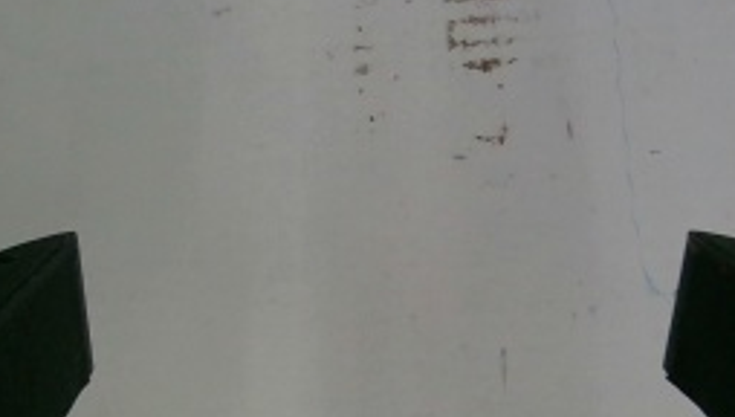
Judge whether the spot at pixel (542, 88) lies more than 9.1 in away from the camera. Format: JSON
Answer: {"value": true}
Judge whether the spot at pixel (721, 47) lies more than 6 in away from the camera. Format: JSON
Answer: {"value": true}
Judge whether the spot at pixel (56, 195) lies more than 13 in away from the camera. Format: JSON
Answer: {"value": false}
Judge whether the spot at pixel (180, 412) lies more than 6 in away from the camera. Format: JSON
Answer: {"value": true}
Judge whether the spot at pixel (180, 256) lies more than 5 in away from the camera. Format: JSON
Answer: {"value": true}
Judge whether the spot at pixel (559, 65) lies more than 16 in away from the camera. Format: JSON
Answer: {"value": false}
